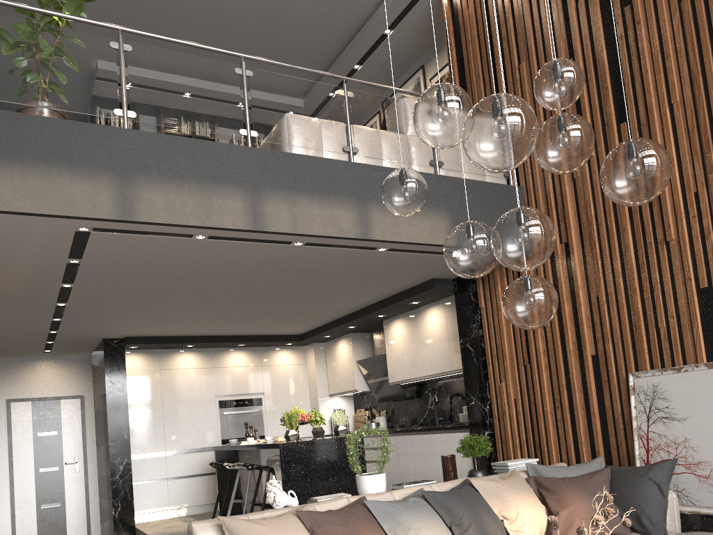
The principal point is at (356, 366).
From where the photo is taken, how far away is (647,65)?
4.39 metres

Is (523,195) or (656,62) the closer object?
(656,62)

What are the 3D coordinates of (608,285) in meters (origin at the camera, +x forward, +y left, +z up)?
(4.76, -1.97, 0.64)

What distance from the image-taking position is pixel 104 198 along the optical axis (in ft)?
12.2

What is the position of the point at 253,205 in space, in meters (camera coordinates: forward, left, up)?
(4.20, 0.71, 1.11)

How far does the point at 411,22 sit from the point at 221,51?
353cm

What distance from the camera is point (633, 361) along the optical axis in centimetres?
462

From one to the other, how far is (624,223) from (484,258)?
2711 millimetres

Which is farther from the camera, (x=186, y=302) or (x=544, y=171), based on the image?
(x=186, y=302)

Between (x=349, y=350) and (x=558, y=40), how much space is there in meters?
4.70

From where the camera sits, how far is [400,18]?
6879 millimetres

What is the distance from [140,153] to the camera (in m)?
3.86

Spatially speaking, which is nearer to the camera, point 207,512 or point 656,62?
point 656,62

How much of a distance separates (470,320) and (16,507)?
6591 millimetres

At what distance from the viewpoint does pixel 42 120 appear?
3605 millimetres

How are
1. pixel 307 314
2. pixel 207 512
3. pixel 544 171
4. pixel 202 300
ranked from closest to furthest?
pixel 544 171 < pixel 202 300 < pixel 307 314 < pixel 207 512

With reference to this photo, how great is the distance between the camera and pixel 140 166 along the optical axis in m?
3.85

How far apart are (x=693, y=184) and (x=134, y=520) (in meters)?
6.96

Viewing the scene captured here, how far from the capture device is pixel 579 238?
501cm

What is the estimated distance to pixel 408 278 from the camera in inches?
239

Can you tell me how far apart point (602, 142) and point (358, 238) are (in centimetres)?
208

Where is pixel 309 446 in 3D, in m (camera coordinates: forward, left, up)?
(5.89, 0.45, -0.77)

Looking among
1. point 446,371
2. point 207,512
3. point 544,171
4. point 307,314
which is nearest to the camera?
point 544,171
